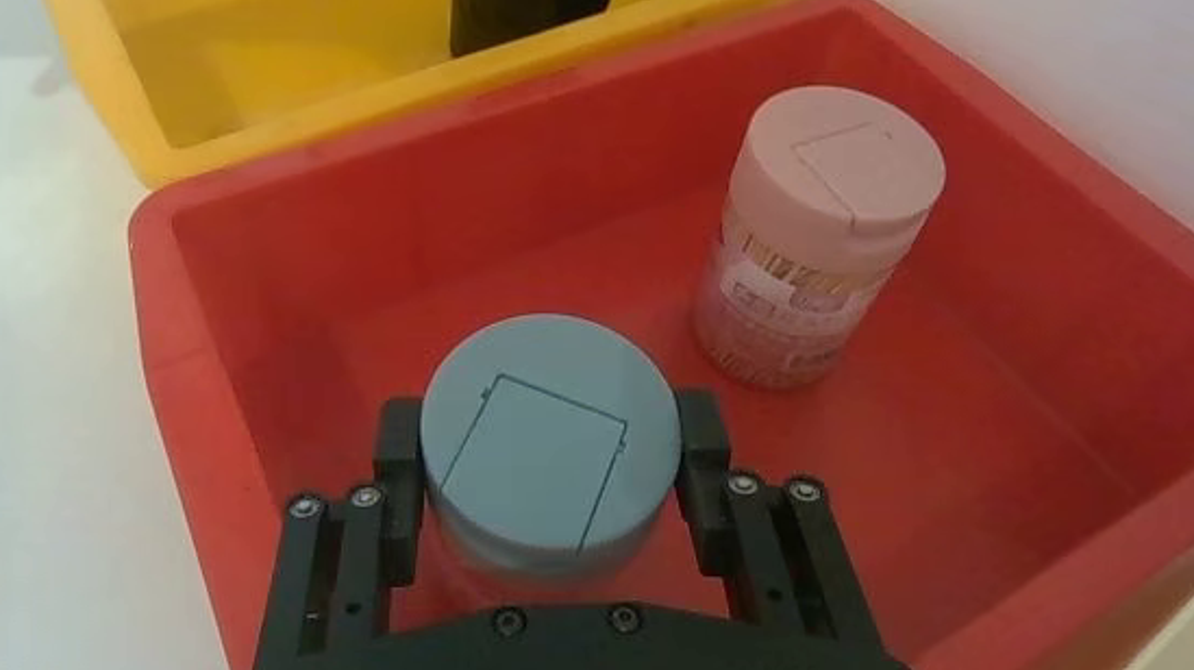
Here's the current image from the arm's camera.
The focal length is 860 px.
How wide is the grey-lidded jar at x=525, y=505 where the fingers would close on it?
I'd say 5.0 centimetres.

